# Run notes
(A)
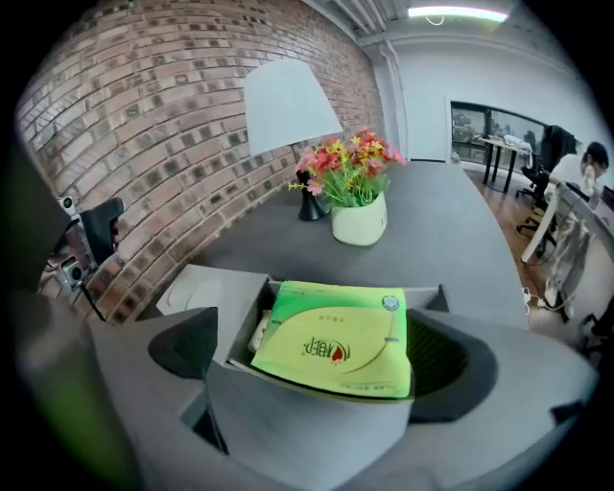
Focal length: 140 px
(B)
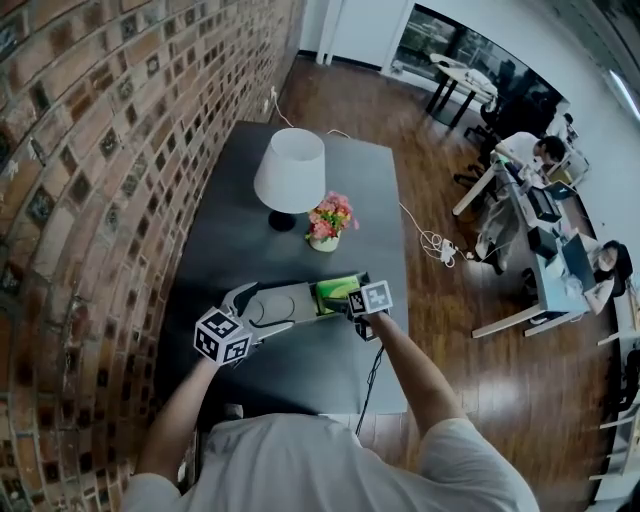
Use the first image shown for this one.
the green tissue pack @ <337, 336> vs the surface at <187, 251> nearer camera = The green tissue pack @ <337, 336>.
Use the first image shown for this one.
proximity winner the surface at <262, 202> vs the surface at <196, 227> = The surface at <196, 227>.
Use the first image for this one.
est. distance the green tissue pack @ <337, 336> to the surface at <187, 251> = 56.1 cm.
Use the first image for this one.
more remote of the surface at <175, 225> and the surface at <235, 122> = The surface at <235, 122>.
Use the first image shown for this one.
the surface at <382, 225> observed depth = 24.7 cm.
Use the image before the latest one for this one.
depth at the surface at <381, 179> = 21.4 cm.
